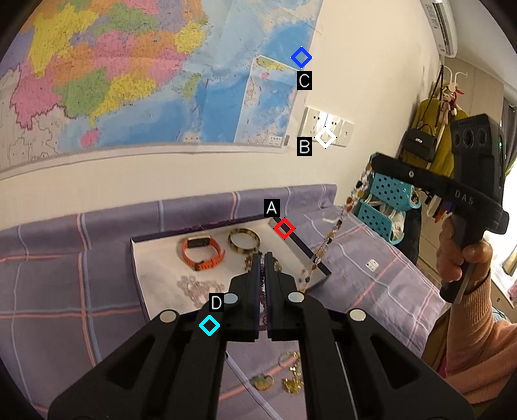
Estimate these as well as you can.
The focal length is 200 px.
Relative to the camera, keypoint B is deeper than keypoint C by 7.3 inches.
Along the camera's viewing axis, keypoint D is 2.4 inches out.
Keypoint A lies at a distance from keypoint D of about 14.1 inches.
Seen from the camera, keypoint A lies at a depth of 16.3 inches.
